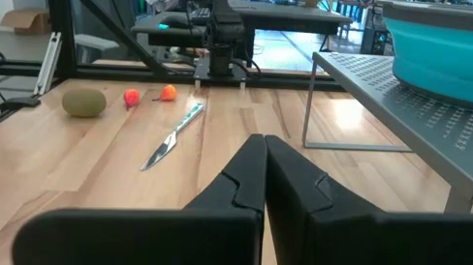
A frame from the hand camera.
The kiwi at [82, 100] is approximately 5.0 cm in width.
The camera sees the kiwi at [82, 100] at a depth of 53.6 cm.
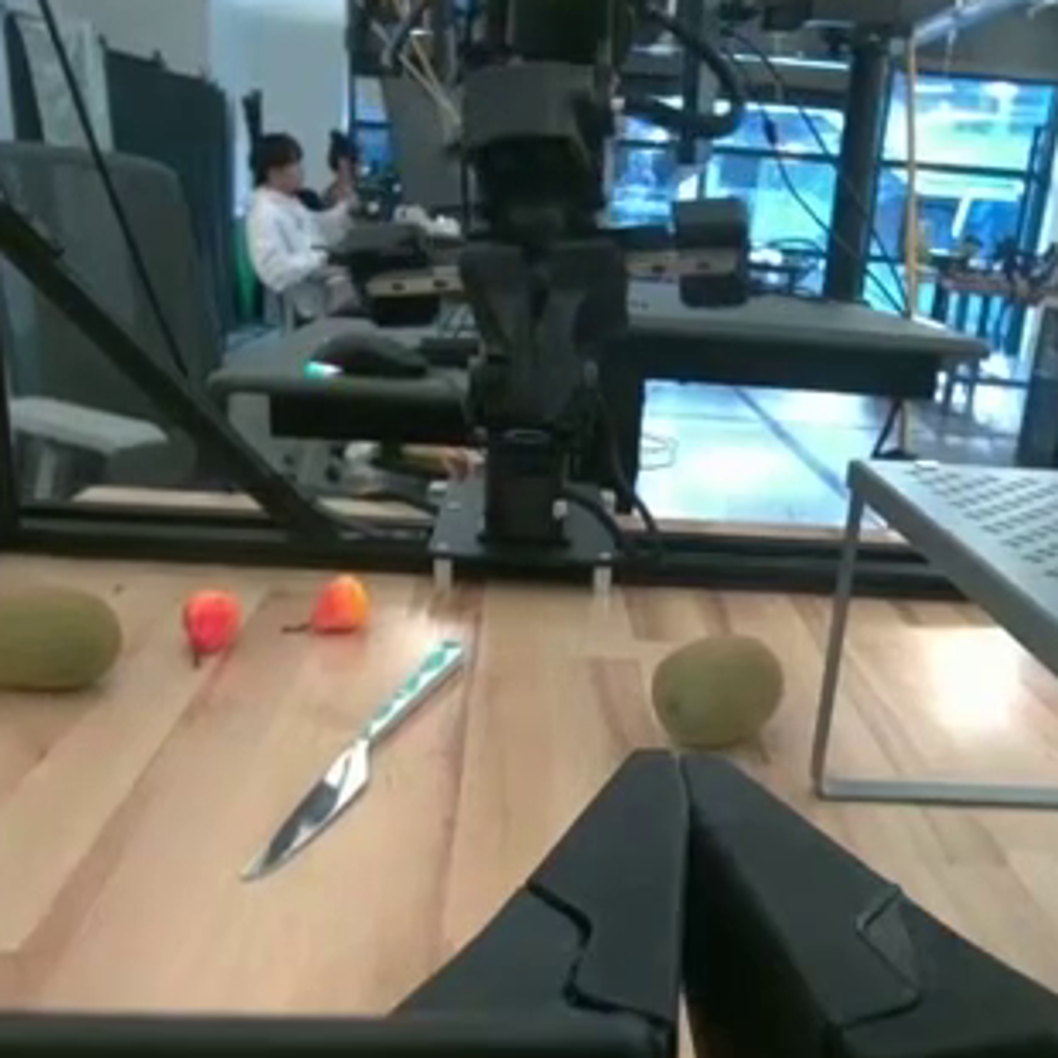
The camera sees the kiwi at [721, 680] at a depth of 53.1 cm.
